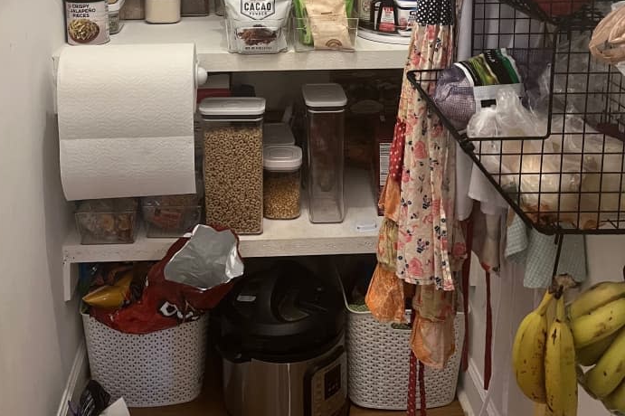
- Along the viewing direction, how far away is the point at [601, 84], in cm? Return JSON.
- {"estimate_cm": 200.5}
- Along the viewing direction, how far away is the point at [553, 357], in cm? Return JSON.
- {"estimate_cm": 188.2}
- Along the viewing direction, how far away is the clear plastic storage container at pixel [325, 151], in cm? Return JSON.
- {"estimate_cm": 281.1}
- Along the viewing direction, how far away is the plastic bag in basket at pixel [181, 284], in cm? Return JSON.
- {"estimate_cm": 277.1}
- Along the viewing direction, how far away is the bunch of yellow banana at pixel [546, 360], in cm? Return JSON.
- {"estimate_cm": 189.9}
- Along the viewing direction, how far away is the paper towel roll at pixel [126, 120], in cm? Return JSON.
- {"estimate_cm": 258.3}
